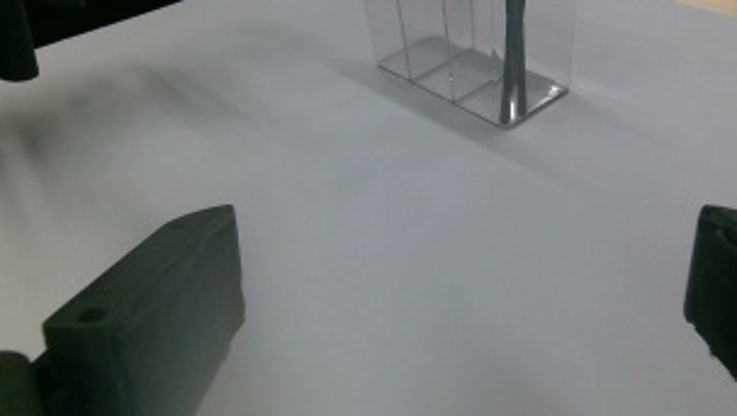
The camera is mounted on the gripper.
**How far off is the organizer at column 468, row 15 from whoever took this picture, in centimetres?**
26.0 centimetres

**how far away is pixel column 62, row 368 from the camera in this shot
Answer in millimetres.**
65 millimetres

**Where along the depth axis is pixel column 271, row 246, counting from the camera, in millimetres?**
256 millimetres

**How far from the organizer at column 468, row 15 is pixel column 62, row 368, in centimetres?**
24.3 centimetres

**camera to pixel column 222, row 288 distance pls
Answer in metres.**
0.087 metres

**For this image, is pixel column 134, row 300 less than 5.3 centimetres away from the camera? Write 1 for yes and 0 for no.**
0

